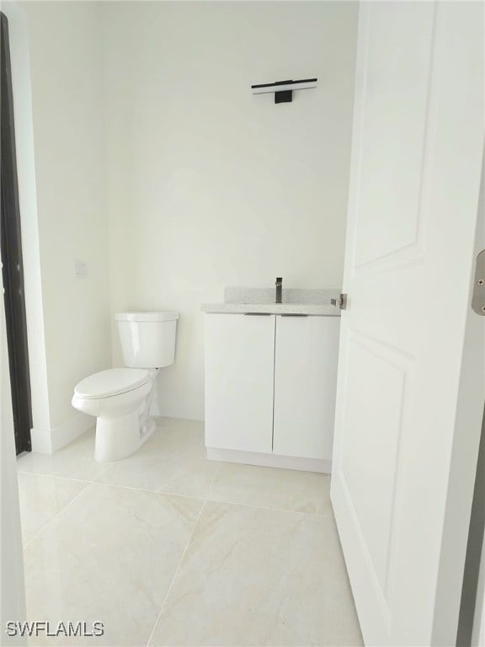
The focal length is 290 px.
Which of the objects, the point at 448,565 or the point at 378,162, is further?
the point at 378,162

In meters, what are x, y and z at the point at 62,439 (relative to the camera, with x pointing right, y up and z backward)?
(-1.05, -0.68, -1.72)

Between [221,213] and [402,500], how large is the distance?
1.73 m

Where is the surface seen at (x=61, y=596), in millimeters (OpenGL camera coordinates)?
(-551, -827, -895)

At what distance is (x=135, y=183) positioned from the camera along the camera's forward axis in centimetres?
198

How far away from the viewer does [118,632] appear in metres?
0.80

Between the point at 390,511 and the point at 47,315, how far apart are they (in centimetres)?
173

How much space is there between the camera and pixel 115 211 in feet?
6.66

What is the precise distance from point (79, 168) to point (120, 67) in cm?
75

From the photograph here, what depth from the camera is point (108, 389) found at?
1473 millimetres

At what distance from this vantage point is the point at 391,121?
730 mm

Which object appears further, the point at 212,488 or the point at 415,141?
the point at 212,488

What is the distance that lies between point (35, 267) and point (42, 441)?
0.97 meters

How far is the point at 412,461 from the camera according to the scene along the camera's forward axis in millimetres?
551

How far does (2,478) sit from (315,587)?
965 millimetres

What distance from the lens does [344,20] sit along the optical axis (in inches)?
64.2

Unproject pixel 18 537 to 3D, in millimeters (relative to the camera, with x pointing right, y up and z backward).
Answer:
(-395, -375, -519)

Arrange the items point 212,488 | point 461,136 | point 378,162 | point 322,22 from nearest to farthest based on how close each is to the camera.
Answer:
point 461,136, point 378,162, point 212,488, point 322,22

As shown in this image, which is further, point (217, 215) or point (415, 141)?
point (217, 215)

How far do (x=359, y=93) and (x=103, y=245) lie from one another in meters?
1.70

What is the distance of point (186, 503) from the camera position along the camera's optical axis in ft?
4.21

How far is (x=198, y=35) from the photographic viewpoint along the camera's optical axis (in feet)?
5.79

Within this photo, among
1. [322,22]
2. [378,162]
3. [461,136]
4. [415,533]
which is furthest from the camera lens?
[322,22]
